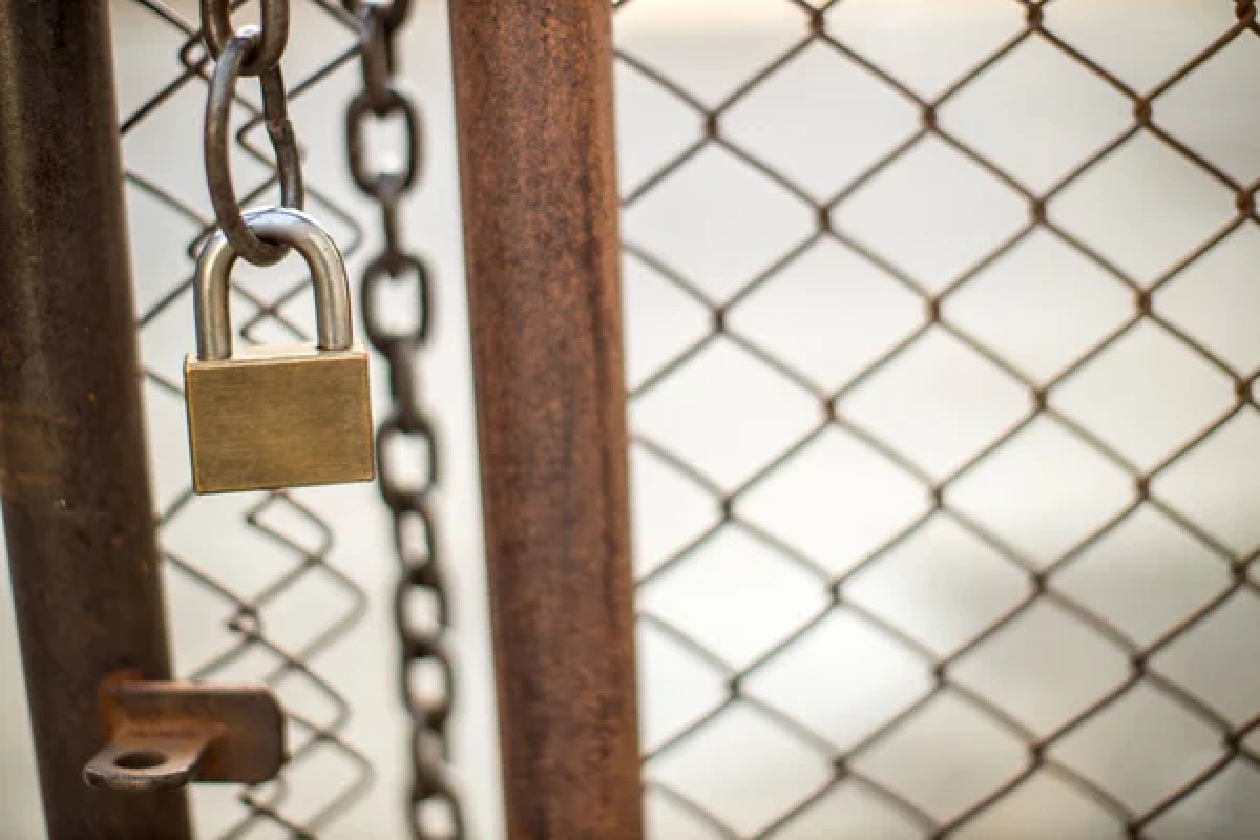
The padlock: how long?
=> 7.4 cm
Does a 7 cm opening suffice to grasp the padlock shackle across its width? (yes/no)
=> Yes
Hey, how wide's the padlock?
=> 4.8 cm
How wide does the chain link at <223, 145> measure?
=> 2.2 cm
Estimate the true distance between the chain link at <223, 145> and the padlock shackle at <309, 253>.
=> 4.1 cm
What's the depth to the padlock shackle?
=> 47.0 cm
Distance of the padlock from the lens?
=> 49.0 cm
